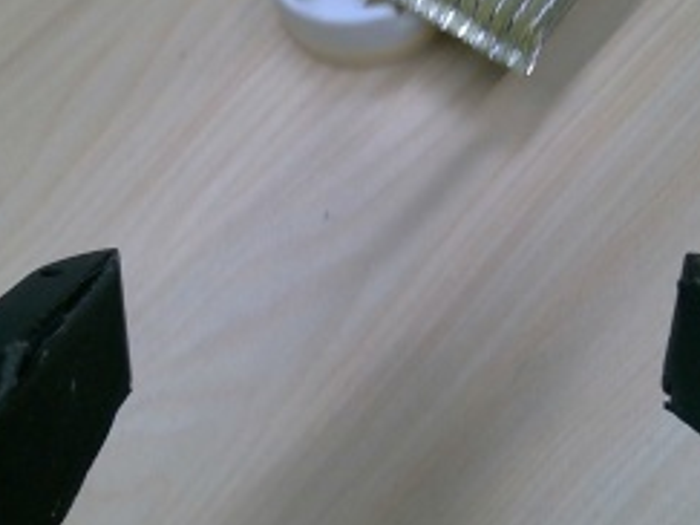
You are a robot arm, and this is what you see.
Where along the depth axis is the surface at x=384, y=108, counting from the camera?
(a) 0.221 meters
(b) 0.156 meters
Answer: (a)
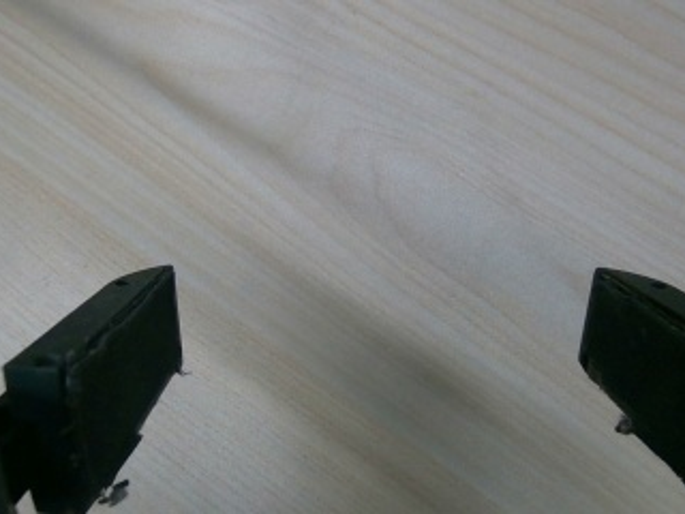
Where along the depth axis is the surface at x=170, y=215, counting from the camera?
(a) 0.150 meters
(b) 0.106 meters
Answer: (a)
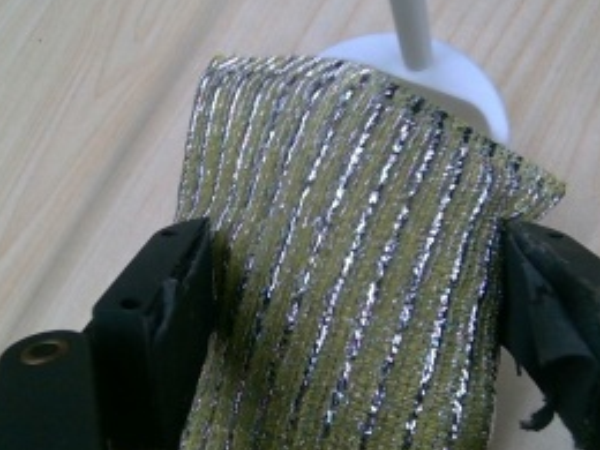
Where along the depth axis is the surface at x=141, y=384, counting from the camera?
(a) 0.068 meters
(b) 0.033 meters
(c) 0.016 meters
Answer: (a)
